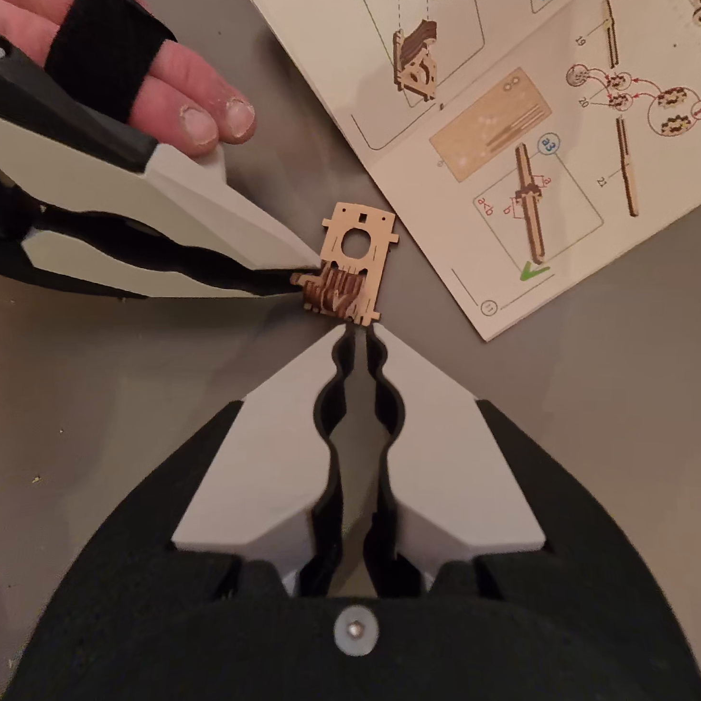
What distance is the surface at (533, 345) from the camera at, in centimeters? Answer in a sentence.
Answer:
From the viewpoint of this photo, the surface at (533, 345) is 15.0 cm away.
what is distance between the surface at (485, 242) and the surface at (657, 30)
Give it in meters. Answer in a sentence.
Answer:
The estimated distance from the surface at (657, 30) to the surface at (485, 242) is 0.091 m.
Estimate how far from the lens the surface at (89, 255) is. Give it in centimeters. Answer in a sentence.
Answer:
The surface at (89, 255) sits 14.0 cm from the camera.
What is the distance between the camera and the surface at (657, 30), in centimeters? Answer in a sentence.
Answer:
Seen from the camera, the surface at (657, 30) lies at a depth of 13.8 cm.
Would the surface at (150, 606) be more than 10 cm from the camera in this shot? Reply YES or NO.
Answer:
NO
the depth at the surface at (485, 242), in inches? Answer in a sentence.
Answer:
The surface at (485, 242) lies at roughly 6.1 in from the camera.
